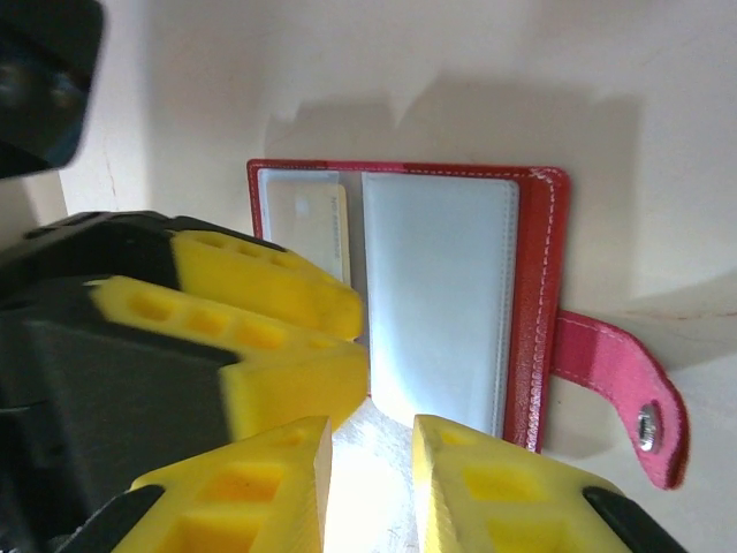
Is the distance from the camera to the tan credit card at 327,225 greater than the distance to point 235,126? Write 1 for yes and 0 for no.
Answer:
0
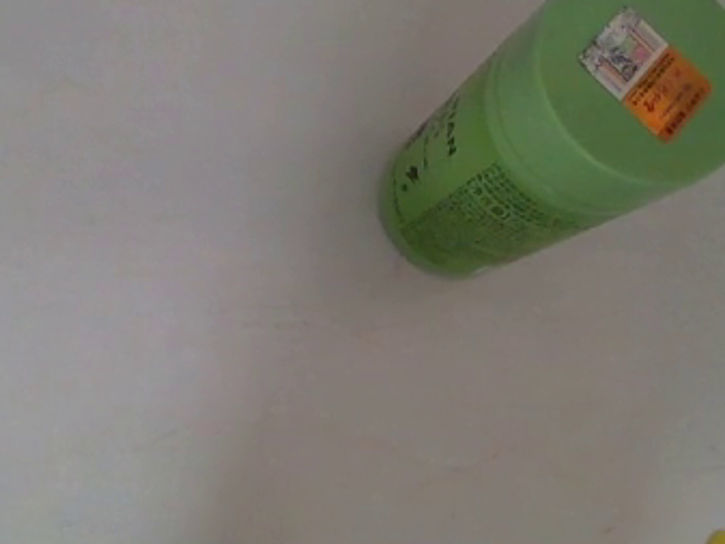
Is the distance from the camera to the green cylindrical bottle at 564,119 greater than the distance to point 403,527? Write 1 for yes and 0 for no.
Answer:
0
